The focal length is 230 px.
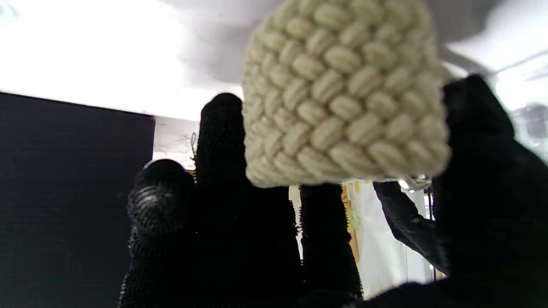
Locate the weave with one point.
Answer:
[342, 94]

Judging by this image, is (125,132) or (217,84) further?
(125,132)

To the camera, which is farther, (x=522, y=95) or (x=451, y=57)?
(x=522, y=95)

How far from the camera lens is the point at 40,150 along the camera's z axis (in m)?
0.125

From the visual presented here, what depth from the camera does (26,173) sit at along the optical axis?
120 millimetres

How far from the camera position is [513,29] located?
7.8 centimetres

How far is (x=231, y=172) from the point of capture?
0.079 metres

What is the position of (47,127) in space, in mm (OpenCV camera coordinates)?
(-122, -16, 127)

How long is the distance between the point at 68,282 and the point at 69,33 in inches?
4.99

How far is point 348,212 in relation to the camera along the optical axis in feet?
3.560

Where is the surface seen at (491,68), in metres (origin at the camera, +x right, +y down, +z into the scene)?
(0.100, -0.039, 0.103)

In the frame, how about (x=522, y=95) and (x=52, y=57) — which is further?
(x=522, y=95)

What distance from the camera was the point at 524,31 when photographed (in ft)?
0.258

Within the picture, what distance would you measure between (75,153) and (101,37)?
0.278 feet

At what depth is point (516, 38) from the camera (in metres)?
0.082

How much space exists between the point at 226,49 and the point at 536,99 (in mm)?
187

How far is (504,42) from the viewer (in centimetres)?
8.4

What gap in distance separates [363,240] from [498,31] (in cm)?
117.8
